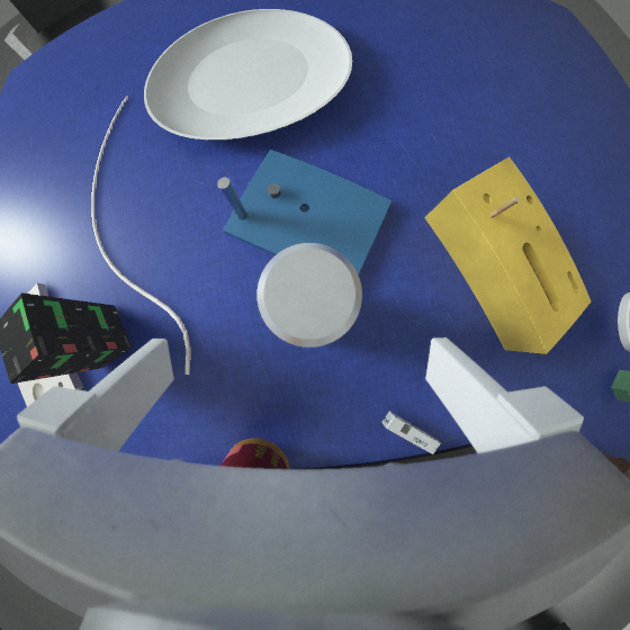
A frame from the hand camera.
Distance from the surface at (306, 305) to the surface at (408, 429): 18.1 cm
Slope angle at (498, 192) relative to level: 0 degrees
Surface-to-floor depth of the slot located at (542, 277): 1.3 cm
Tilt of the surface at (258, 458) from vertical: 0 degrees
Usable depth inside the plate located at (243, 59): 2.3 cm
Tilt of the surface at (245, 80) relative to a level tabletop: 0 degrees
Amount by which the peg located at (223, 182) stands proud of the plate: 7.0 cm
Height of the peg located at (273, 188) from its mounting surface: 1.0 cm
